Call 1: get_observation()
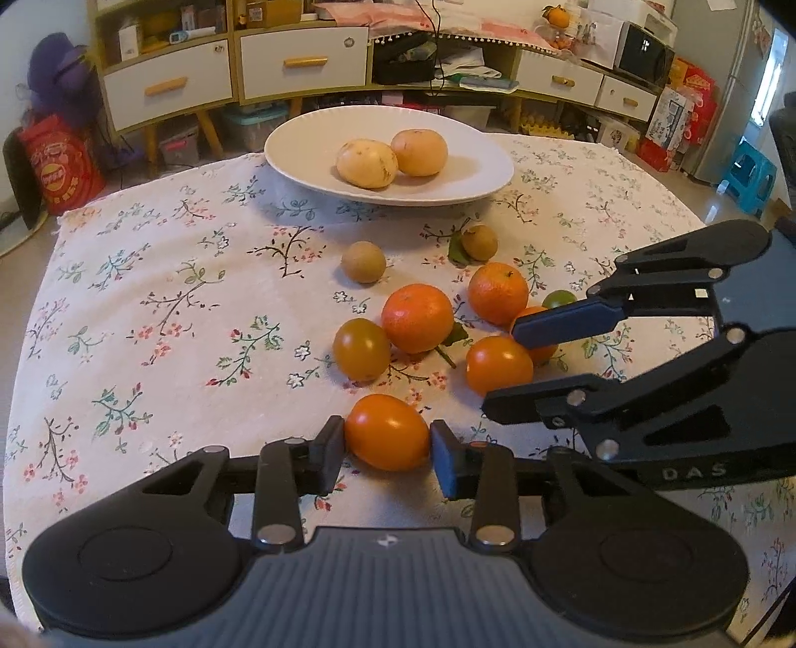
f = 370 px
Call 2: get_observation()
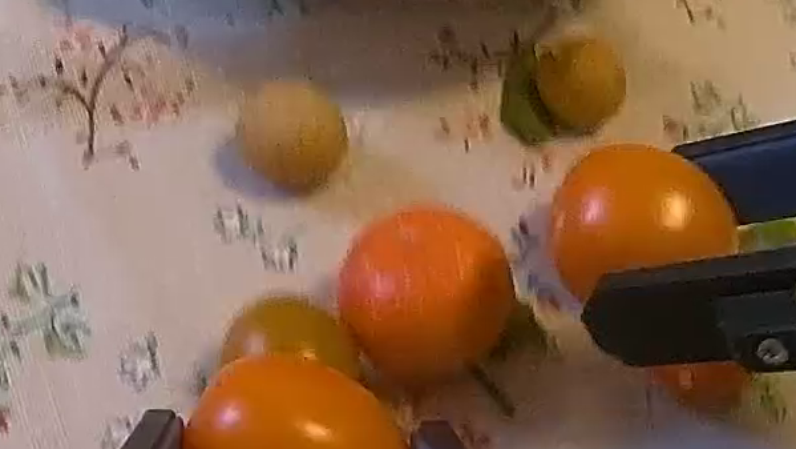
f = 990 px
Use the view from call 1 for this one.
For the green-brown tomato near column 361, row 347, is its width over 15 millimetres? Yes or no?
Yes.
